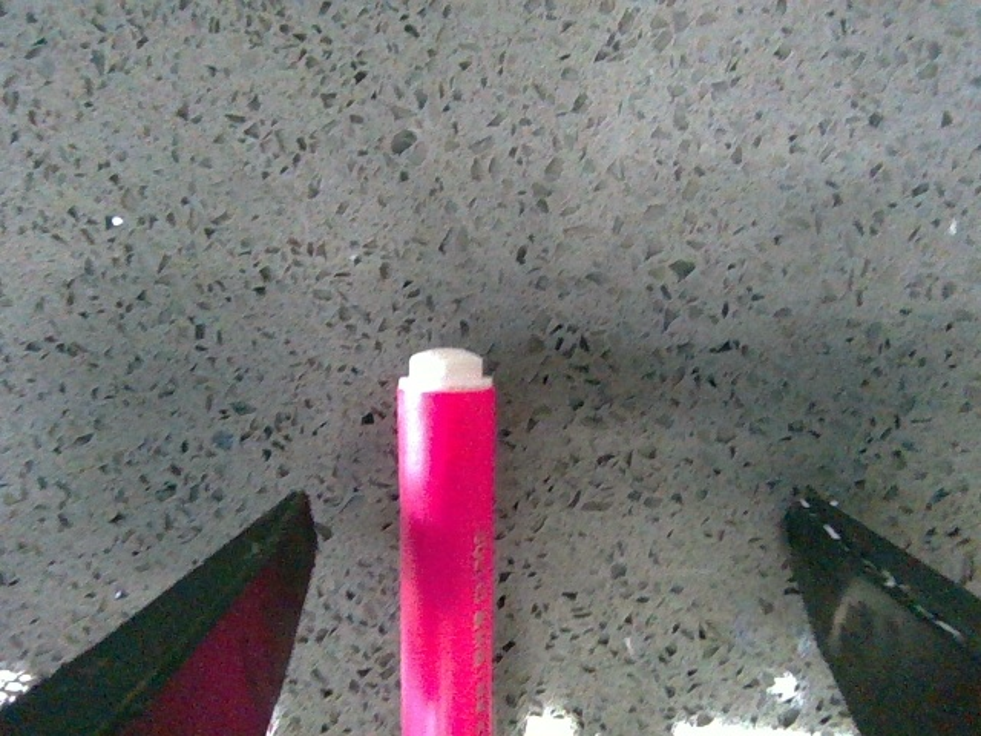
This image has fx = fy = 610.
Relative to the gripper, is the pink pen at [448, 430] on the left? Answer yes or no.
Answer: yes
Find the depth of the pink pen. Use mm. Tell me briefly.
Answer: Maybe 95 millimeters.
